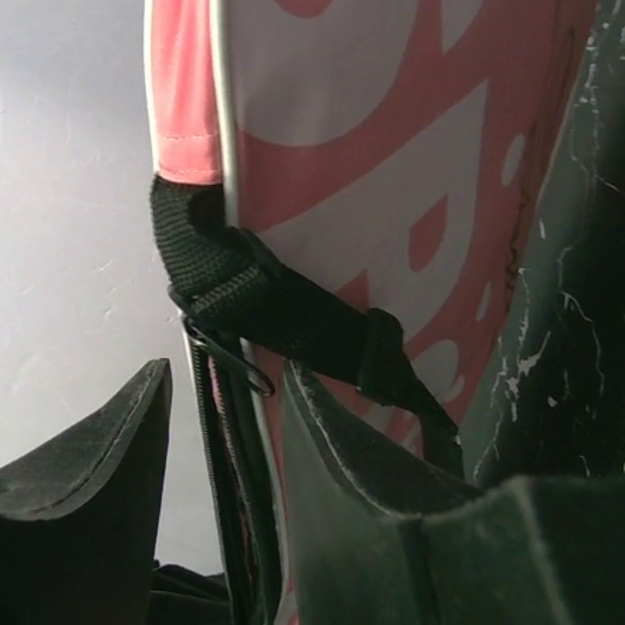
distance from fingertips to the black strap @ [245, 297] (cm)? 2.7 cm.
